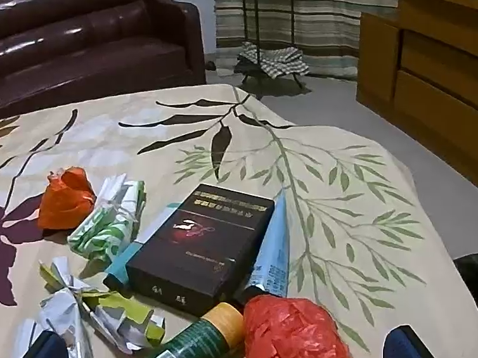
<question>If the blue tube were slid to the yellow cap at pixel 226,323, which way would it move in the image, down or up?
a) up b) down</question>
<answer>b</answer>
<question>If the blue tube were picked up and set down at the small orange wad, which way would it have moved across the image: left or right?
a) right b) left</question>
<answer>b</answer>
<question>With the green-and-white packet as reference, pick right or left: where is the yellow cap at pixel 226,323 in the image?
a) left b) right</question>
<answer>b</answer>
<question>If the dark box at pixel 203,248 were picked up and set down at the green-and-white packet, which way would it have moved across the image: left or right?
a) right b) left</question>
<answer>b</answer>
<question>If the fingers spread to 60 mm, is the green-and-white packet too wide for them?
a) Yes b) No</question>
<answer>b</answer>
<question>If the dark box at pixel 203,248 were slid to the yellow cap at pixel 226,323, which way would it move in the image, down or up?
a) up b) down</question>
<answer>b</answer>
